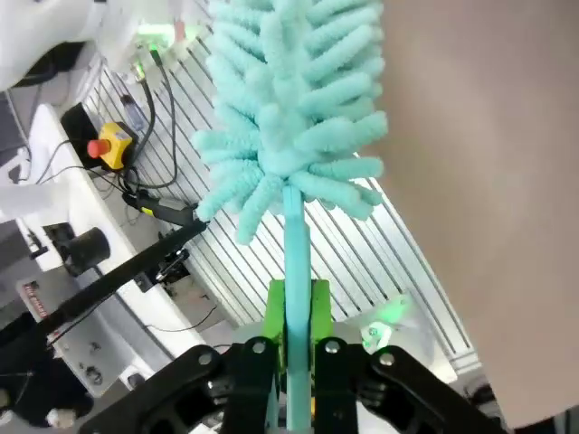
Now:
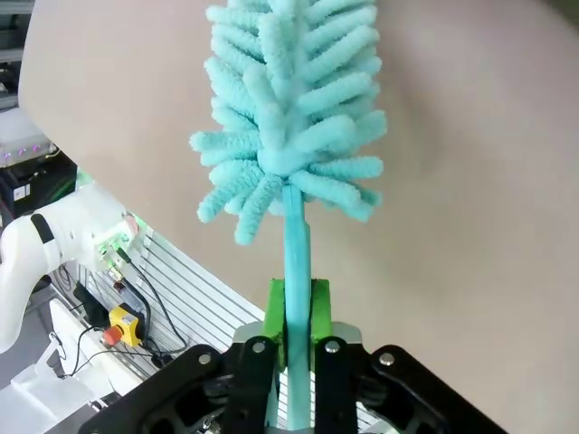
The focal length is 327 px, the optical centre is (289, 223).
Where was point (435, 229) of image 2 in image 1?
[516, 82]
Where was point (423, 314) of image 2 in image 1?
[482, 158]
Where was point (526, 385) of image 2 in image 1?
[538, 286]
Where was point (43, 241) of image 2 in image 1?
[94, 2]
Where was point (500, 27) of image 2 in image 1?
out of view
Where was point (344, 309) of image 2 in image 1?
[412, 128]
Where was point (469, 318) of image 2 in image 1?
[518, 179]
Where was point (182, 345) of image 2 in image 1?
[167, 181]
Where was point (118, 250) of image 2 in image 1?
[153, 51]
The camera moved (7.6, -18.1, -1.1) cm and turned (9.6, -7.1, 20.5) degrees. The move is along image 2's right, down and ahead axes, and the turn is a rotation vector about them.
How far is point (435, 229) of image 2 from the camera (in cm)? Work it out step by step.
Match in image 1: (516, 82)
Lens distortion: too large to triangulate
Estimated depth ~ 26.1 cm
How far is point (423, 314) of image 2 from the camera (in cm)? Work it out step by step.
Match in image 1: (482, 158)
Lens distortion: too large to triangulate
Estimated depth ~ 29.3 cm
